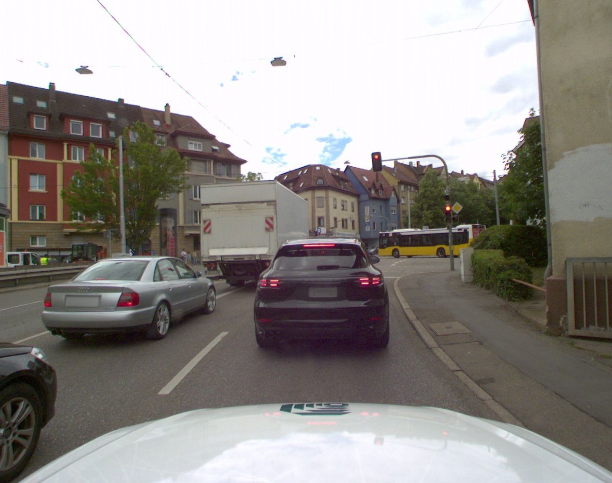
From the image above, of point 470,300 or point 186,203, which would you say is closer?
point 470,300

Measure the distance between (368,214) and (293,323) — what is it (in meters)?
58.9

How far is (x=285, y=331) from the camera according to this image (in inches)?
221

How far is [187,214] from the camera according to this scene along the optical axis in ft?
175

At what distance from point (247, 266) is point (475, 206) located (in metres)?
62.6

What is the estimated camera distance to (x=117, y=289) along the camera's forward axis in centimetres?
631

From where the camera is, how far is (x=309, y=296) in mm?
5707

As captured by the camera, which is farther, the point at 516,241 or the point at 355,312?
the point at 516,241

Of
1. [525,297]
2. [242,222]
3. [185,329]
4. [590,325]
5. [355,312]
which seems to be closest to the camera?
[355,312]

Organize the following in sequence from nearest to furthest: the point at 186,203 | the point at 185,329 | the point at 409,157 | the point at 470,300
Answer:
the point at 185,329 < the point at 470,300 < the point at 409,157 < the point at 186,203

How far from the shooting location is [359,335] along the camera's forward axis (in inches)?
222

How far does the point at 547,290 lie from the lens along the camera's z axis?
625cm

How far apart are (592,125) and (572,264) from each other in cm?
201

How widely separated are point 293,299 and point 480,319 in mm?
3605

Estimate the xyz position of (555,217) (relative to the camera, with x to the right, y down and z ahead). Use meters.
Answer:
(3.75, -0.35, 6.30)

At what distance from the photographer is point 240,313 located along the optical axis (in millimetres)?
9297

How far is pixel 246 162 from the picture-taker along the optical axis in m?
59.0

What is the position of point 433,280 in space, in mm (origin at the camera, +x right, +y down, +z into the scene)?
(4280, 1310, 14065)

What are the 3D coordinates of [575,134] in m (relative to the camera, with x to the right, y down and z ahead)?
(3.98, -1.55, 6.18)

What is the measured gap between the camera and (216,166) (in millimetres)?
57034

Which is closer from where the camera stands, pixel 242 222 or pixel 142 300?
pixel 142 300

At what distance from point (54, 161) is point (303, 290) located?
49.0m

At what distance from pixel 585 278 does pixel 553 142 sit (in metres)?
2.03
